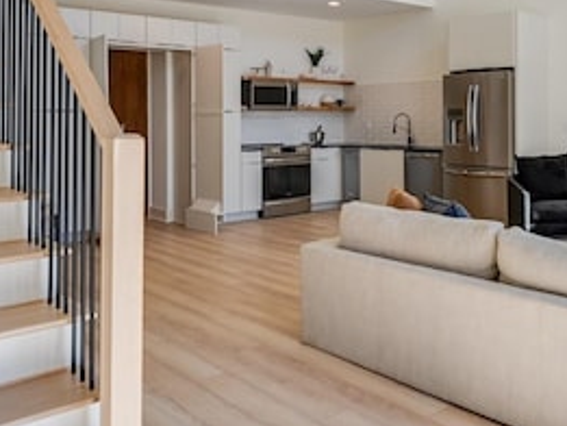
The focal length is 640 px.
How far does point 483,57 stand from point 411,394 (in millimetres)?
4579

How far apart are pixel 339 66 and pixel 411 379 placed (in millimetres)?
6833

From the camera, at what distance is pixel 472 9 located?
7.11 m

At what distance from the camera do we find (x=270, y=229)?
23.7 ft

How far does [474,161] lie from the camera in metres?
6.63

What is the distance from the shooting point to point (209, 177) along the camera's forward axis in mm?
7434

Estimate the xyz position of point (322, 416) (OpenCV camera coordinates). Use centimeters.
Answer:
(18, 82, 279)

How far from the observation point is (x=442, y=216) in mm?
3036

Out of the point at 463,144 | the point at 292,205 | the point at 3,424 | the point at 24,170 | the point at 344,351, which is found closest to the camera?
the point at 3,424

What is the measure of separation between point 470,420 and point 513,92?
4379 millimetres

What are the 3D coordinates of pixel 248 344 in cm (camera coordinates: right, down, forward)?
(-16, 69, 366)

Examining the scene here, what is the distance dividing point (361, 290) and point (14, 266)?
1523mm

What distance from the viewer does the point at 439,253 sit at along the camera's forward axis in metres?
2.87

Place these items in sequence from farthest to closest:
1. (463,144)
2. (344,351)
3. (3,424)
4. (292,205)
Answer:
(292,205), (463,144), (344,351), (3,424)

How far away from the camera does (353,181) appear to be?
29.0ft

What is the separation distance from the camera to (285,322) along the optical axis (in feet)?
13.1

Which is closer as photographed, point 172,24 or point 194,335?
point 194,335

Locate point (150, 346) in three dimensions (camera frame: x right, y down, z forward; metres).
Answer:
(-0.68, 0.68, 3.66)

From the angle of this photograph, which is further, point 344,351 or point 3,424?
point 344,351

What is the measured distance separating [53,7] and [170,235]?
492 cm

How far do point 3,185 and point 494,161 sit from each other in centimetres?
493

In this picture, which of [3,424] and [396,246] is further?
[396,246]

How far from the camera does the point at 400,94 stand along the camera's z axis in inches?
330
